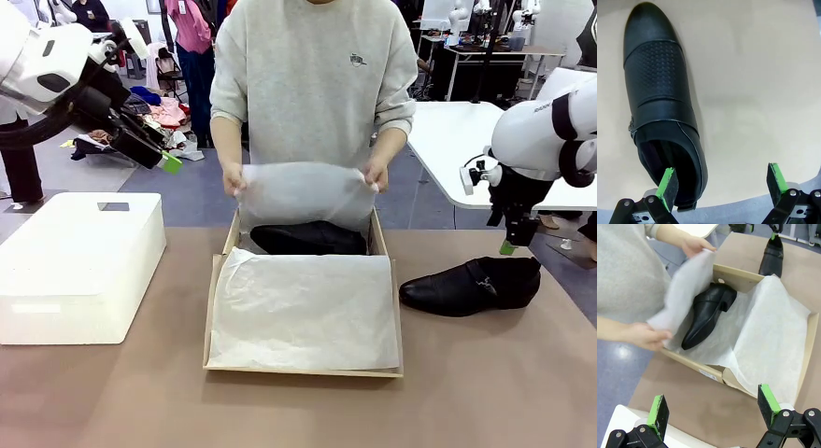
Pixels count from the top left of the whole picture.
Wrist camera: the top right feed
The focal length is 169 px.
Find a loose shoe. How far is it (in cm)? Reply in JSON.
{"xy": [662, 108], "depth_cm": 15.9}
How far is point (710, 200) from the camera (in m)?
0.304
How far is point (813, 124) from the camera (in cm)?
26.5
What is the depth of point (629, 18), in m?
0.179
